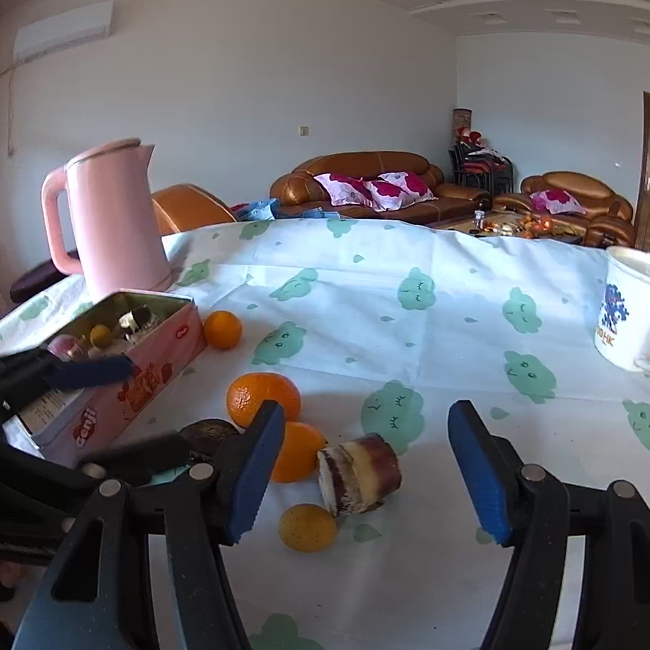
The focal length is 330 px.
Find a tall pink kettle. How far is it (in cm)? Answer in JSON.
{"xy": [119, 244], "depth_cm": 34.3}
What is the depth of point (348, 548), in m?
0.136
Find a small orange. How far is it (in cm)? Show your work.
Position in the image: (221, 327)
Endpoints: (222, 310), (222, 349)
Size in pixels = 349 - 310 = 39 px
Physical size: about 3.5 cm
Depth = focal length * physical size / size in pixels = 330 * 3.5 / 39 = 29.6 cm
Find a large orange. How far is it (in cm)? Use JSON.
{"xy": [245, 395], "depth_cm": 18.8}
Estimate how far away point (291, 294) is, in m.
0.387
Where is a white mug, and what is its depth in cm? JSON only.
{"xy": [637, 334], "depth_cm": 22.0}
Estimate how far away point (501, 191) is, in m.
3.677
